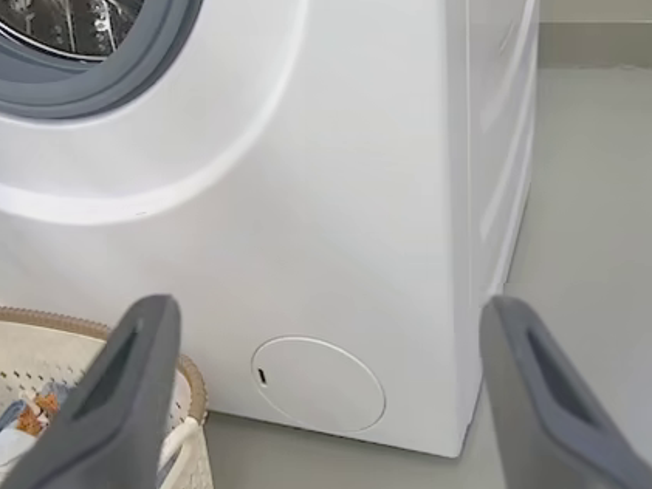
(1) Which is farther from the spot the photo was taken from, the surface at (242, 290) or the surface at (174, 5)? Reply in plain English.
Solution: The surface at (242, 290), by depth.
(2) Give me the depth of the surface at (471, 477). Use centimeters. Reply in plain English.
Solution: It's roughly 59.6 centimeters from the lens.
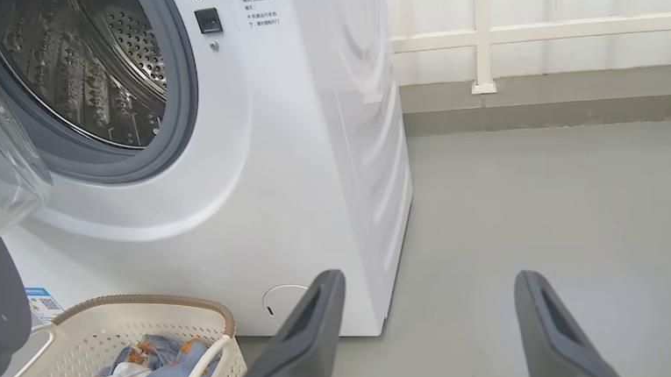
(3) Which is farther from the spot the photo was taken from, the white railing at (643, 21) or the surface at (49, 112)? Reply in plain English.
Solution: The white railing at (643, 21), by depth.
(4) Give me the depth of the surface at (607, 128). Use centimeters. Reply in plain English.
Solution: It's roughly 105.1 centimeters from the lens.
